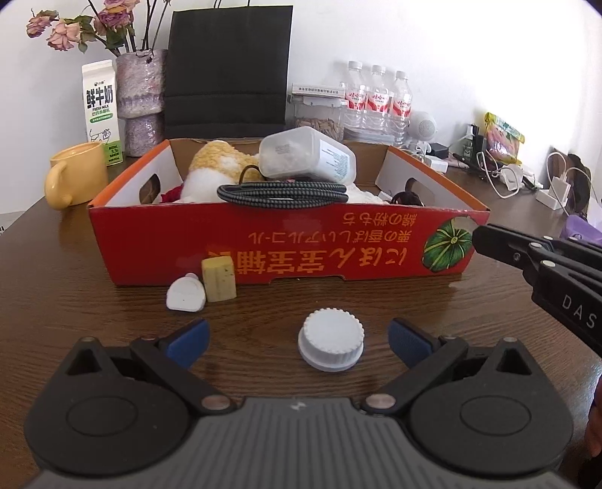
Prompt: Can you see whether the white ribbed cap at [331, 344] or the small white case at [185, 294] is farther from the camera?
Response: The small white case lies farther out.

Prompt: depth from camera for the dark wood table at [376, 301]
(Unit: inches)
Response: That's 8.3 inches.

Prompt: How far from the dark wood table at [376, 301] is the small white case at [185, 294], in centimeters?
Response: Somewhere around 14.2 centimeters.

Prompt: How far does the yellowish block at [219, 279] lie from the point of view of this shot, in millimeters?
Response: Approximately 186 millimeters.

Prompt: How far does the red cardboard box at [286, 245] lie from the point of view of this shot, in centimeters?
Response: The depth is 19.4 centimeters.

